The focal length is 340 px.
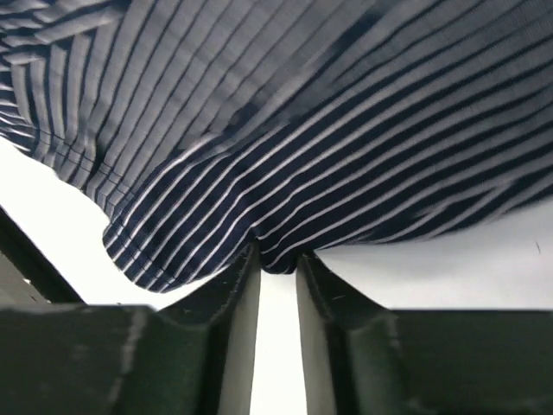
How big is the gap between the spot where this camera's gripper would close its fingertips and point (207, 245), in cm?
3.5

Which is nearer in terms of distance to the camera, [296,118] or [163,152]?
[296,118]

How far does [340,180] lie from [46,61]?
0.133 meters

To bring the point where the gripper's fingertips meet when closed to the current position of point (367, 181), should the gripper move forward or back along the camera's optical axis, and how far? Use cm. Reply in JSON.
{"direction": "back", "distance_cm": 1.9}

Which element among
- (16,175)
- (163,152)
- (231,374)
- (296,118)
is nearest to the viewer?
(231,374)

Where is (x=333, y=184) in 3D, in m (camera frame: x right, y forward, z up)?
(0.021, 0.135, 0.010)

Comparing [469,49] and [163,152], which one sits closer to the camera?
[469,49]

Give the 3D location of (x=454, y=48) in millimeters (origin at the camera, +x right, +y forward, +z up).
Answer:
(53, 103, 50)

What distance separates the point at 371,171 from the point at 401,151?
13 mm

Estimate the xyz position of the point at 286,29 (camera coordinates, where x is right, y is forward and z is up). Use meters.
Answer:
(0.002, 0.112, 0.060)

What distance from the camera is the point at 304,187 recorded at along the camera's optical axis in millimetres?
138

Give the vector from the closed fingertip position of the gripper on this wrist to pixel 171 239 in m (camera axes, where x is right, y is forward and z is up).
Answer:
(-0.051, 0.013, 0.002)

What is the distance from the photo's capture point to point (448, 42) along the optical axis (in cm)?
10.2

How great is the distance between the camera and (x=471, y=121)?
11.3 centimetres

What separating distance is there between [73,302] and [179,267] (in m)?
0.145

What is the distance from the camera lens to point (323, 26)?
0.355 feet

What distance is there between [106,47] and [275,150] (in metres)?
0.078

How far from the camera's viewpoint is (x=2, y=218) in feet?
0.743

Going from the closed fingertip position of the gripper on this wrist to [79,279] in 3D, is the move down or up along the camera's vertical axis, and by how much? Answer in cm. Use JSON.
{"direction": "down", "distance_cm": 3.0}

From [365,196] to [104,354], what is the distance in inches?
4.53

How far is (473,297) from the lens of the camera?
14.0 centimetres

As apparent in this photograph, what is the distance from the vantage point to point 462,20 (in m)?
0.098

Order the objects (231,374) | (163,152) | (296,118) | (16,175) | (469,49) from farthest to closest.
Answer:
(16,175), (163,152), (296,118), (469,49), (231,374)

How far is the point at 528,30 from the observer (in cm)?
9.3

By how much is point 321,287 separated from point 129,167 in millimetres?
114

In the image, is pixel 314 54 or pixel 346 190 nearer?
pixel 314 54

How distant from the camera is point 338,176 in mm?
132
